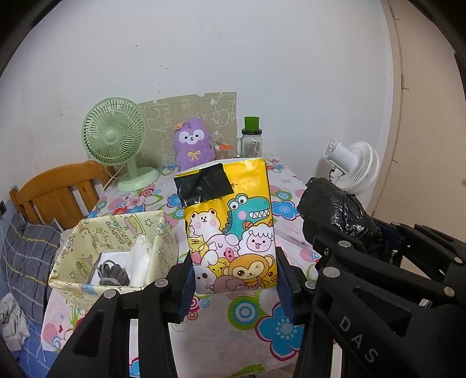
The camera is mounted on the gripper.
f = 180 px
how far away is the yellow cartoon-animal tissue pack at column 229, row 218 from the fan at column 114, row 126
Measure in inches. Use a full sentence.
The distance separating the fan at column 114, row 126 and the yellow cartoon-animal tissue pack at column 229, row 218 is roughly 19.6 inches.

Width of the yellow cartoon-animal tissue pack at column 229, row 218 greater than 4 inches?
No.

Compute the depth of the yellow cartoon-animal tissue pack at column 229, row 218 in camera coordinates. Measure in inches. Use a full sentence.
Looking through the camera, the yellow cartoon-animal tissue pack at column 229, row 218 is about 3.6 inches away.

